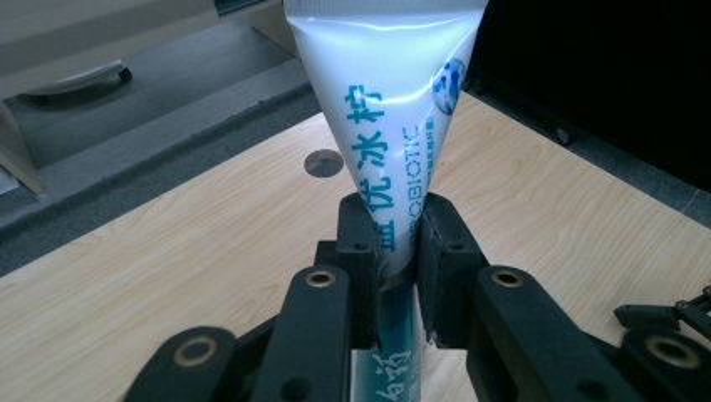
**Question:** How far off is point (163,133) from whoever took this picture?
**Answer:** 1.45 metres

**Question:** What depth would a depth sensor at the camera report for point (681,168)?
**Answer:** 1.07 metres

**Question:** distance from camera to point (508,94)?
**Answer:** 1.38 metres

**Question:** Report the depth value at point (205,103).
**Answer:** 1.57 metres

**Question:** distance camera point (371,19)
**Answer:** 0.07 metres

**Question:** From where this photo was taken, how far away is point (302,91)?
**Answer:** 1.63 metres

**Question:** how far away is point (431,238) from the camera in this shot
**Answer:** 0.08 metres

